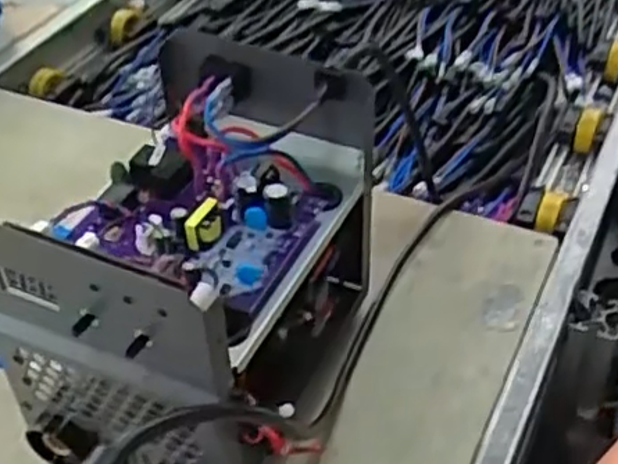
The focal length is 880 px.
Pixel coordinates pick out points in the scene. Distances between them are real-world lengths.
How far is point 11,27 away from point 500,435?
736 millimetres

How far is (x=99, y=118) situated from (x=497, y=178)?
38.2cm

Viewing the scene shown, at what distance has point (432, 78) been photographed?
964 mm

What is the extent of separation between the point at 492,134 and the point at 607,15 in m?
0.32

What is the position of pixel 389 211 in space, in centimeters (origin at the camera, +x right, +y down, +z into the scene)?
(6.6, -1.6, 71.7)

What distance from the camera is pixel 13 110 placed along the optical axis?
85.4cm

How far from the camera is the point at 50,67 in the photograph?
0.94m

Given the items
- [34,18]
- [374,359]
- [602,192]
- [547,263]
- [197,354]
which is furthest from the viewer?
[34,18]

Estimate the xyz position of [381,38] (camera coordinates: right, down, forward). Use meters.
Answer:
(0.086, -0.228, 1.045)

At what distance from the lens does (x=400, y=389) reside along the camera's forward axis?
0.59 meters

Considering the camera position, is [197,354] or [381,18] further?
[381,18]

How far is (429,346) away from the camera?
0.62 m

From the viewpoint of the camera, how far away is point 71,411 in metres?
0.53

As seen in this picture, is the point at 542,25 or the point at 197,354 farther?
the point at 542,25

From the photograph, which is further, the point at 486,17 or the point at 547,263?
the point at 486,17

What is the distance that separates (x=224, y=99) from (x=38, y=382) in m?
0.20

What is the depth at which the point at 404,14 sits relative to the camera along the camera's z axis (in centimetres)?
108.2

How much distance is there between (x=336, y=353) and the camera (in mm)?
625

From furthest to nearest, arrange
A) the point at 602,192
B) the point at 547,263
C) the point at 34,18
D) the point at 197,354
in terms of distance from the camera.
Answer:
the point at 34,18 → the point at 602,192 → the point at 547,263 → the point at 197,354

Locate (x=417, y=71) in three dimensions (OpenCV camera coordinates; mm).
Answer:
(120, -177, 974)

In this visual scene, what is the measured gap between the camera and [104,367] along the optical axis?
47.8 cm

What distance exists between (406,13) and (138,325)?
0.74 meters

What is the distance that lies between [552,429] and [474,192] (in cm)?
23.3
